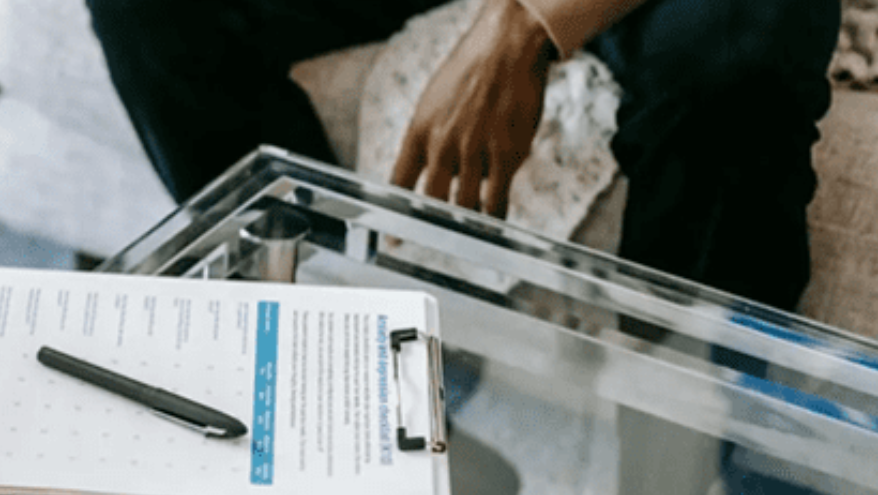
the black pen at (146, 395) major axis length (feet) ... 0.4
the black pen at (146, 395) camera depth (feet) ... 4.2
